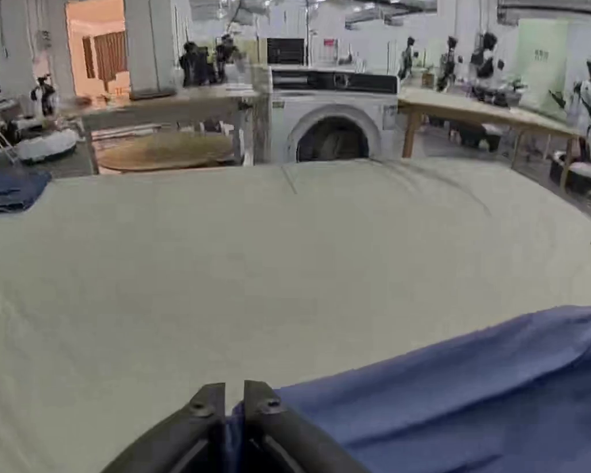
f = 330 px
<question>What's the depth of the surface at x=429, y=161 in this frame (m)? Format: JSON</question>
<answer>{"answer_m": 1.09}</answer>
<question>Could you estimate how far the surface at x=7, y=51 is from the camera (m)? Format: JSON</question>
<answer>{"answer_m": 3.34}</answer>
<question>I'd like the distance from the camera to the surface at x=76, y=14. In m, please. Format: JSON</question>
<answer>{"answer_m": 4.07}</answer>
